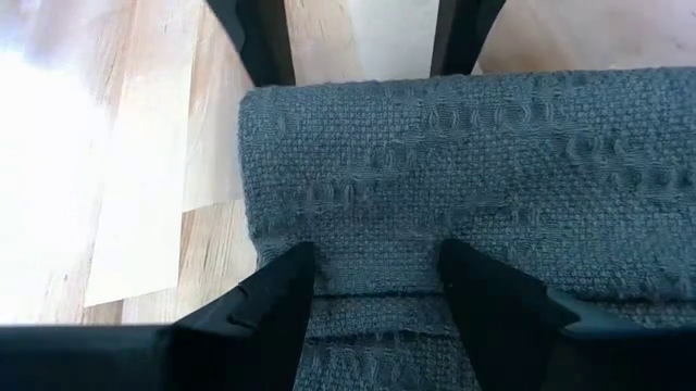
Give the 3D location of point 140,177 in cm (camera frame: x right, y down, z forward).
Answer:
(-10.0, -1.0, 16.6)

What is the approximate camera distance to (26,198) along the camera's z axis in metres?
0.183

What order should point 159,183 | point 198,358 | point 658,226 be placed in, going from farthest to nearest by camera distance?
point 159,183 > point 658,226 > point 198,358

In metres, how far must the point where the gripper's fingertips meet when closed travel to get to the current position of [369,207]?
0.017

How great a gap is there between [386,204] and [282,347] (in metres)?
0.058

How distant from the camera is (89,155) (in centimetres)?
18.2

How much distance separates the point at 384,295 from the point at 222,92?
12.6cm

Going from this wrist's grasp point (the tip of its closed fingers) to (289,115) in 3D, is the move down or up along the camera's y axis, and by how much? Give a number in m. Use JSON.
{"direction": "up", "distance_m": 0.046}

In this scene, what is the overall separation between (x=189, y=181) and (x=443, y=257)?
11.5 centimetres

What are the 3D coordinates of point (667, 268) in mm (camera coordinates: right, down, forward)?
(91, 20, 100)

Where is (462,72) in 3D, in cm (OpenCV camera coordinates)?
(4.0, -4.5, 12.5)

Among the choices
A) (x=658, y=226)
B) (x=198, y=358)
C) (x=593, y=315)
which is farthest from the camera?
(x=658, y=226)

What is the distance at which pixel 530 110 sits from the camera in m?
0.108

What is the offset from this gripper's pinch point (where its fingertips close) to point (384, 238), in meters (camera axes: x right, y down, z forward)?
(0.001, -0.006, 0.005)

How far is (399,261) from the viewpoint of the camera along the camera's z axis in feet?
0.372

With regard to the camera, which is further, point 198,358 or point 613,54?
point 613,54

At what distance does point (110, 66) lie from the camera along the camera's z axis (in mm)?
206

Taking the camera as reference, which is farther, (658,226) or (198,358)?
(658,226)

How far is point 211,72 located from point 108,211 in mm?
84

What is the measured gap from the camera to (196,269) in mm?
140

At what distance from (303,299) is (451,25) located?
3.79 inches

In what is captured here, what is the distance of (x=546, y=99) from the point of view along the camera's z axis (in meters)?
0.109

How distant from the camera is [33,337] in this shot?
3.4 cm

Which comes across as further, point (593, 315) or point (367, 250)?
point (367, 250)

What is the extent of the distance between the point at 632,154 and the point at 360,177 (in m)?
0.083

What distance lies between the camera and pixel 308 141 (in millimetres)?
113

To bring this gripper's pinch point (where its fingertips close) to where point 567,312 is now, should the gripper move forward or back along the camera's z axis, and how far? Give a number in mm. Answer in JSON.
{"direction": "back", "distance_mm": 46}
